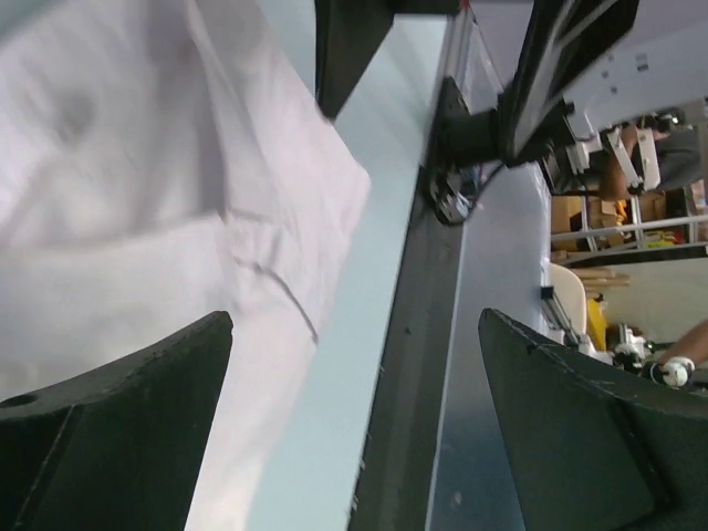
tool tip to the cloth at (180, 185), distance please ~0.142 metres
